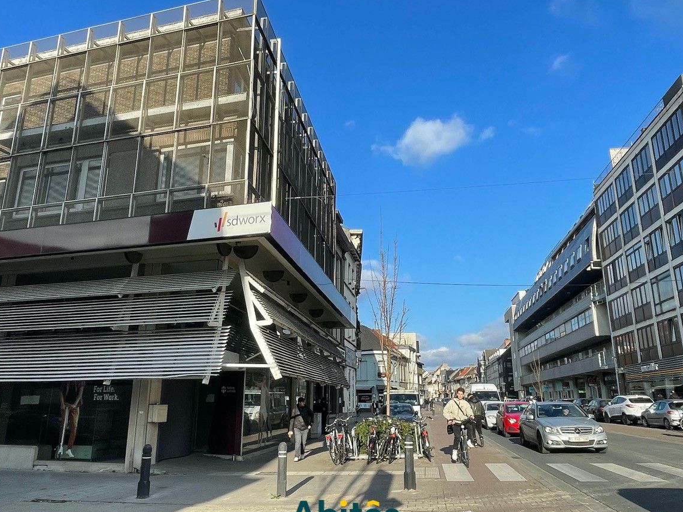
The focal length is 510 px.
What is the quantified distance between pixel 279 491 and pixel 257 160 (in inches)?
327

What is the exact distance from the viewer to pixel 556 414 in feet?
52.7

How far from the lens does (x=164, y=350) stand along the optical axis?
1233cm

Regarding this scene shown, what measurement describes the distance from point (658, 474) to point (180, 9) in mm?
16903

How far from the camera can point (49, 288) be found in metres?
14.0

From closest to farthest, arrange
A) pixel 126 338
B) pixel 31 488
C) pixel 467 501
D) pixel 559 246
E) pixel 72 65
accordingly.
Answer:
pixel 467 501, pixel 31 488, pixel 126 338, pixel 72 65, pixel 559 246

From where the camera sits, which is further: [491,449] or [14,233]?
[491,449]

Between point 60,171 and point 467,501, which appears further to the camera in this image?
point 60,171

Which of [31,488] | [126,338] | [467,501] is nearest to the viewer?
[467,501]

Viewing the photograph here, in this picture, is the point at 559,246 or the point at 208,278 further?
the point at 559,246

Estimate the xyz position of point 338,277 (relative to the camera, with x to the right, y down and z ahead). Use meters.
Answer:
(-0.18, 1.28, 30.60)

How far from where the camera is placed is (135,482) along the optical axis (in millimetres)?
11381

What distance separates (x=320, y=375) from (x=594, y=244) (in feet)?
145

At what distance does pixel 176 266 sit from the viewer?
14349 millimetres

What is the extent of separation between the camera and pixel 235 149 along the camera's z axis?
13.3 metres

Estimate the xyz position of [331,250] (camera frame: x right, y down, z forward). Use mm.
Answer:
(-477, -296, 25331)

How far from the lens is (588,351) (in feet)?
189

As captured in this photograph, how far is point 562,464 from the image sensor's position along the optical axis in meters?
12.5

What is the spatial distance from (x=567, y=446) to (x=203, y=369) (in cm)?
993

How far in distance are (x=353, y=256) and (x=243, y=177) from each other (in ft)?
99.9

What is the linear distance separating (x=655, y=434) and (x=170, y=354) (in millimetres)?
22302

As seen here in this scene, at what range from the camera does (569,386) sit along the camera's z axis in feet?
221

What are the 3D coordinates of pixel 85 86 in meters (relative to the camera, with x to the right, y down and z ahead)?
(-7.73, -5.13, 15.49)
